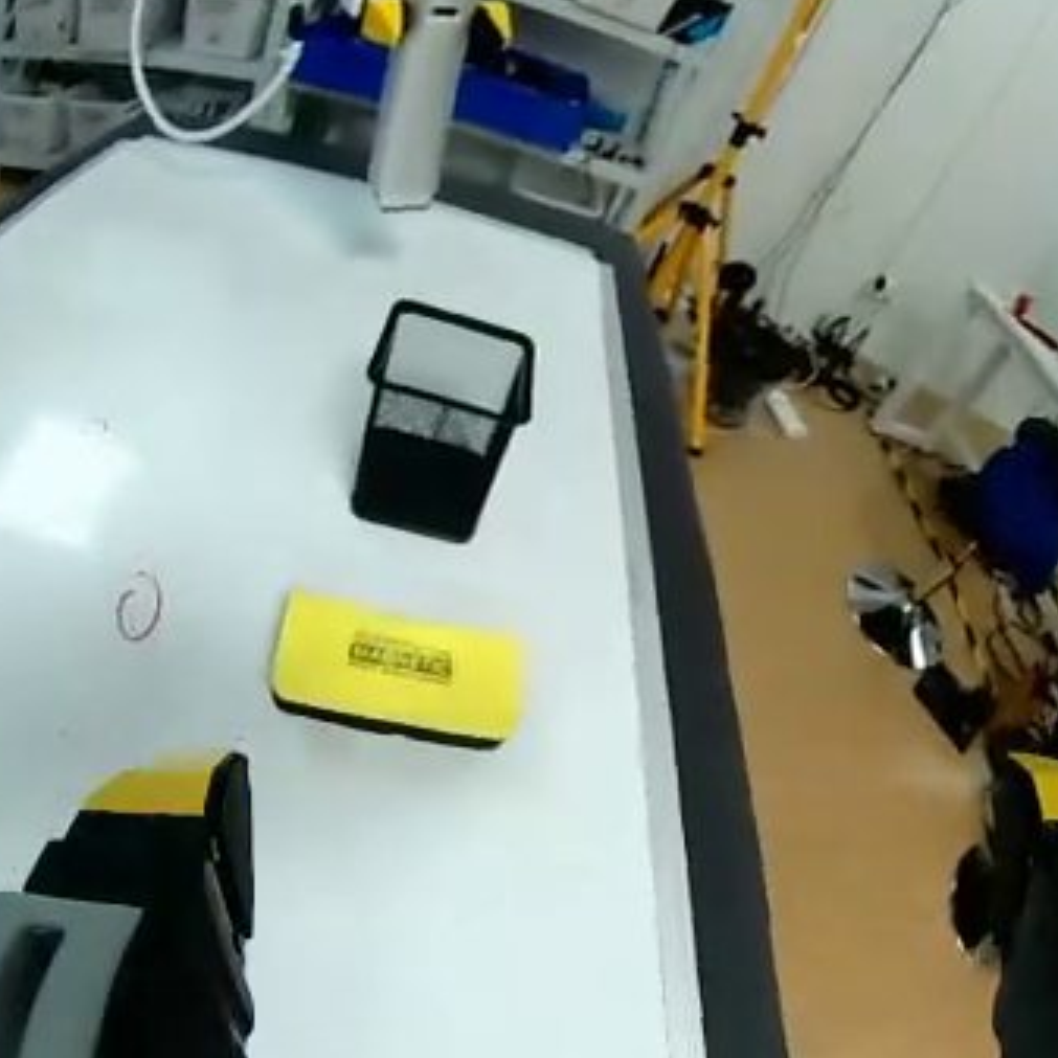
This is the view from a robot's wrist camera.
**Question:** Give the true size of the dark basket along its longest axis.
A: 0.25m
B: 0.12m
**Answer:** B

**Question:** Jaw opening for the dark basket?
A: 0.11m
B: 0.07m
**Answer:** B

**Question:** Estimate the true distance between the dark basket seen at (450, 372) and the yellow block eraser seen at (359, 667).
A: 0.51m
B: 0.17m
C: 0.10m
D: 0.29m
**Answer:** B

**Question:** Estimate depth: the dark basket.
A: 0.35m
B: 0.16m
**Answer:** A

